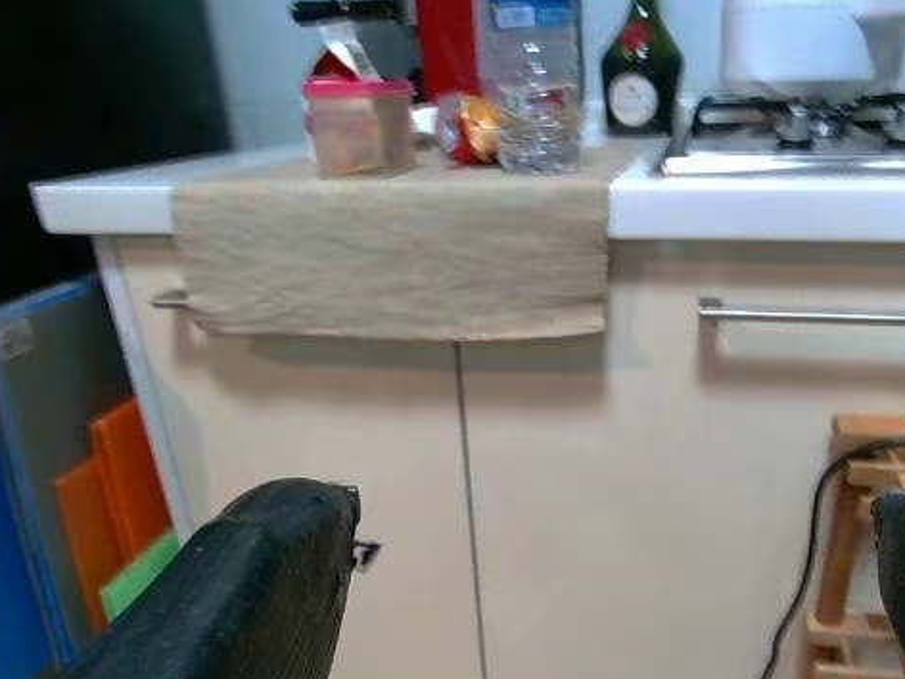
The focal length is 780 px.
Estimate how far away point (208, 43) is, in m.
0.999
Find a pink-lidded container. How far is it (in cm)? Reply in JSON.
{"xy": [355, 127], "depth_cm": 56.8}
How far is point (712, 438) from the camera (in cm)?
58.9
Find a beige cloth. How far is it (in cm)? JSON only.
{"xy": [401, 259], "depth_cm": 55.7}
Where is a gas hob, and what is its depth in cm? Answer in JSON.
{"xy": [831, 135], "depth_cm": 58.8}
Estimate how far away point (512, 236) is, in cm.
53.8
